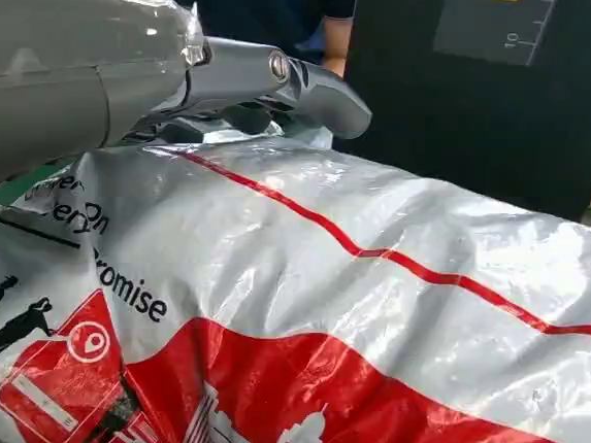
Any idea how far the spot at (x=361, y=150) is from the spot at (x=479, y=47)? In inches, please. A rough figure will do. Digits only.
3

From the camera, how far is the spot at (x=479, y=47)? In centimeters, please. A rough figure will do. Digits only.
21

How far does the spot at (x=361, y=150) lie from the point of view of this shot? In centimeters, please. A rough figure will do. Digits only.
26

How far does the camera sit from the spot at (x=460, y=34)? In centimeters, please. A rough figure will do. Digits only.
21

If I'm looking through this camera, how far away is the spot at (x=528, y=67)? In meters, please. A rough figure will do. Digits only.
0.20

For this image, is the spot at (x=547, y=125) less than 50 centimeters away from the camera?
Yes.

